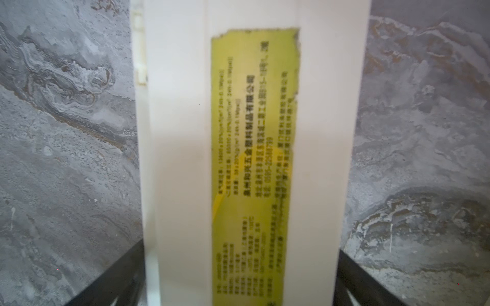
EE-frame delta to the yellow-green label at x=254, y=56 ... Right 5 mm, up 88 mm and back 2 mm.
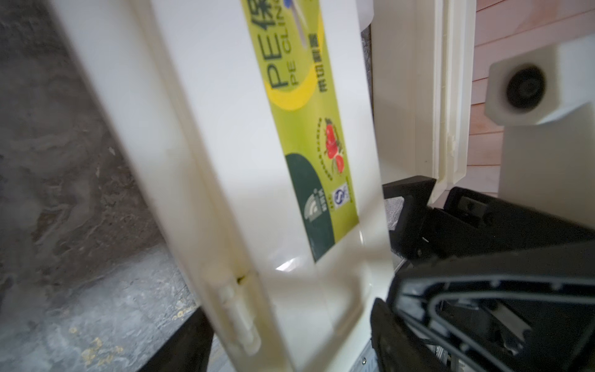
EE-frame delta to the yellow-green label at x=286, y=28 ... Left 2 mm, up 100 mm and forward 10 mm.
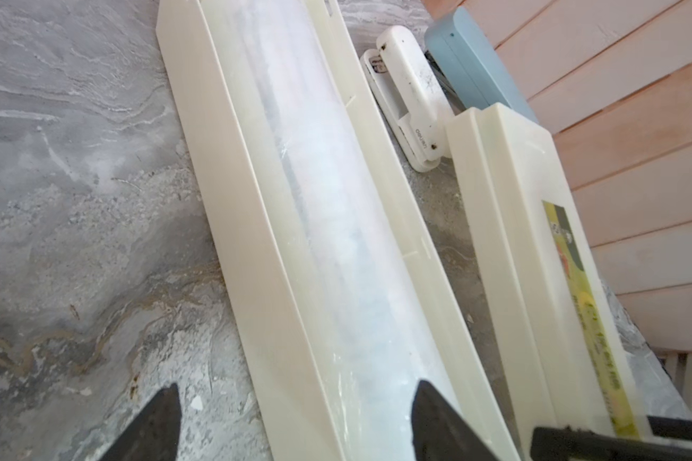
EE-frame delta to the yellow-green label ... Right 160 mm, down 77 mm and forward 52 mm.
